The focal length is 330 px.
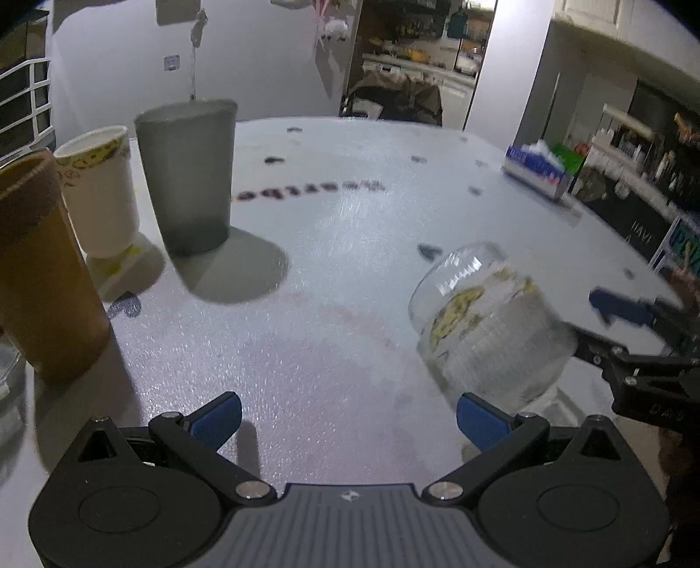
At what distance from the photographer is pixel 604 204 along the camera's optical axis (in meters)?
1.210

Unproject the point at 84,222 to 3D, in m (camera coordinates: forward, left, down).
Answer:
(0.179, 0.201, -0.074)

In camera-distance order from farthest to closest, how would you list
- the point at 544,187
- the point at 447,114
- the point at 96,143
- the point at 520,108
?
the point at 447,114 → the point at 520,108 → the point at 544,187 → the point at 96,143

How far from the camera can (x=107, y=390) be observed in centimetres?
14.8

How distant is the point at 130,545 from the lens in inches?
1.52

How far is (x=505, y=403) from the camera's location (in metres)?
0.145

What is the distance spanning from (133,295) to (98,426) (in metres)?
0.158

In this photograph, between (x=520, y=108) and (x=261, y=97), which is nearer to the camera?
(x=261, y=97)

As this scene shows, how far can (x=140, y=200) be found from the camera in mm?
291

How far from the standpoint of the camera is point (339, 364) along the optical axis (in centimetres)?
18.9

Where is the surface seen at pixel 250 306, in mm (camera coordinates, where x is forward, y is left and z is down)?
(209, 65, -9)

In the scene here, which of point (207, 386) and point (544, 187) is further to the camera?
point (544, 187)

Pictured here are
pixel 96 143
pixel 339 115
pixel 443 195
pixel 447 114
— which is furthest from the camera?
pixel 447 114

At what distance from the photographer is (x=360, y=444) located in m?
0.156

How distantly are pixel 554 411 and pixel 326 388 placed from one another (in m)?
0.154

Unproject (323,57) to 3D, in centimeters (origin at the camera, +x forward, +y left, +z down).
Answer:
(92.7, 9.9, -97.7)

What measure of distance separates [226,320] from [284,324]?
3.8cm

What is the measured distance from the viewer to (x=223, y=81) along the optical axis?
0.856m

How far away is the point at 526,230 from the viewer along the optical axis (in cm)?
36.5

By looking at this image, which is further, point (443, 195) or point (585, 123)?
point (585, 123)

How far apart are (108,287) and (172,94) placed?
3.460 ft

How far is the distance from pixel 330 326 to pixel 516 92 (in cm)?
197.8

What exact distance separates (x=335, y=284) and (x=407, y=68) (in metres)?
2.769
